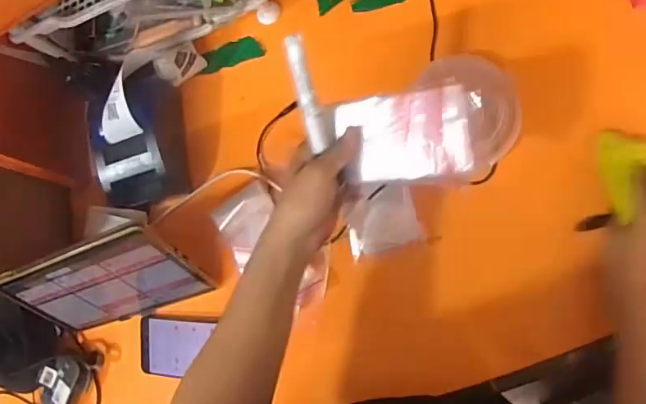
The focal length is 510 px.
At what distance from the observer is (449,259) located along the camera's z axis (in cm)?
53.6

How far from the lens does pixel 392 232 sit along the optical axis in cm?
56.1

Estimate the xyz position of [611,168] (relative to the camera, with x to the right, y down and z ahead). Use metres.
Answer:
(0.315, -0.032, 0.490)

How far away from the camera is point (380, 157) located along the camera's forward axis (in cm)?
43.8

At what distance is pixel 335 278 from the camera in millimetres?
578

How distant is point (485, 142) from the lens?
0.54 meters

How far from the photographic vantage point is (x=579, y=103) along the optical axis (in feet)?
1.73

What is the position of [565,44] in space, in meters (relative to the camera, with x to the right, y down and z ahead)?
(0.293, -0.191, 0.545)

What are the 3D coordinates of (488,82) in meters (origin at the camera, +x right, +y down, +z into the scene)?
(0.179, -0.129, 0.516)

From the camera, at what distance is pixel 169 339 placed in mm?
619

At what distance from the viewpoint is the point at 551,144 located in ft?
1.73

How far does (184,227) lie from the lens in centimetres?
62.2
